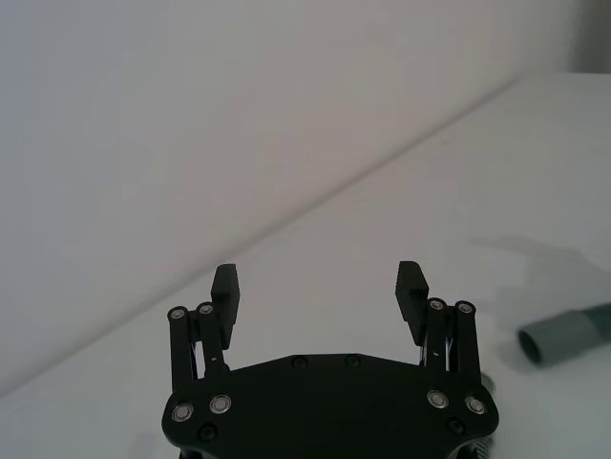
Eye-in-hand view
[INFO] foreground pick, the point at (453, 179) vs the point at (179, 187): point at (179, 187)
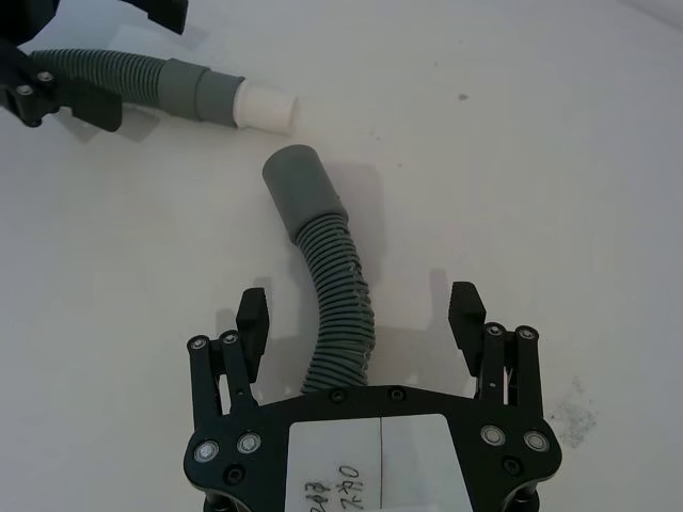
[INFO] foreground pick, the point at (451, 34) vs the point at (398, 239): point at (398, 239)
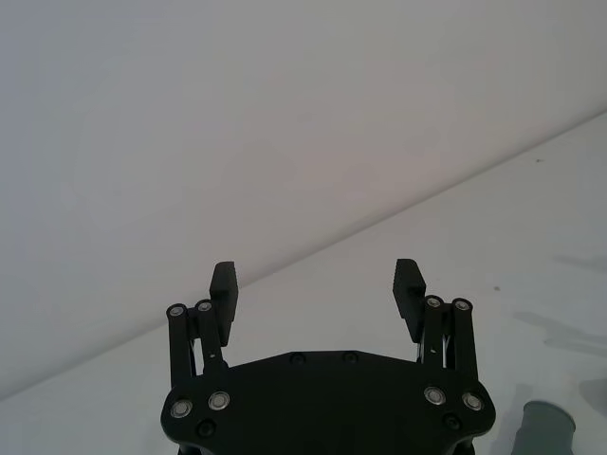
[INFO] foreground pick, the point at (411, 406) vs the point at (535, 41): point at (411, 406)
